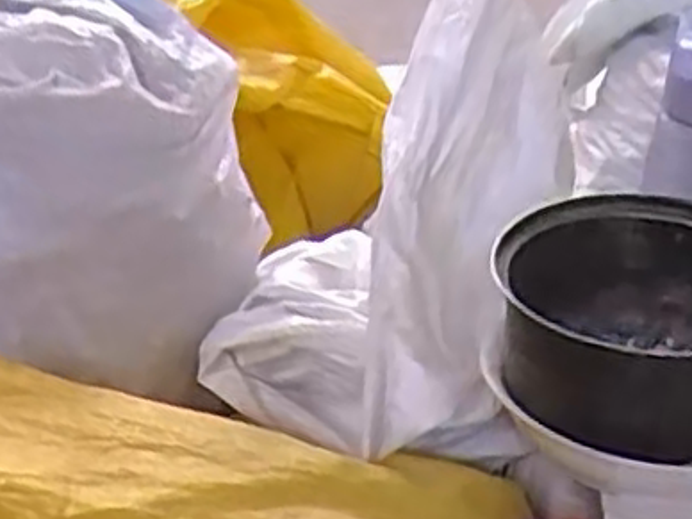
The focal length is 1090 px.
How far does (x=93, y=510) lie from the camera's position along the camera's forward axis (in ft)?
1.841

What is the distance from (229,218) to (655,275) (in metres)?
0.287

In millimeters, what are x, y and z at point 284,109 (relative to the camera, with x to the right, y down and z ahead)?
(-57, -142, 1060)

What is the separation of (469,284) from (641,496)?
7.99 inches

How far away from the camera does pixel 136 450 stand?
60.2cm

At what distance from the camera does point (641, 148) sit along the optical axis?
853 mm

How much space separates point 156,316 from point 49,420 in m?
0.122

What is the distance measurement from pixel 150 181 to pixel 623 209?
30.1 cm

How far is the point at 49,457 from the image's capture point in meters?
0.579

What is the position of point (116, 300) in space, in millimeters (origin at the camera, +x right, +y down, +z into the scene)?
(-143, 26, 699)

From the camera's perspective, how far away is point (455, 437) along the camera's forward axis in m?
0.773

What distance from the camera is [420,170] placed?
71.2cm

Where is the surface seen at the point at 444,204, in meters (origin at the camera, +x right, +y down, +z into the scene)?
(0.073, -0.040, 0.798)

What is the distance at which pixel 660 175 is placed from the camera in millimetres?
805

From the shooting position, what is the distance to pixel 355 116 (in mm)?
1022

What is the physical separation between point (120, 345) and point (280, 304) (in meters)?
0.110

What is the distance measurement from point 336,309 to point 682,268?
9.09 inches

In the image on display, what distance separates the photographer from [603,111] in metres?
0.893
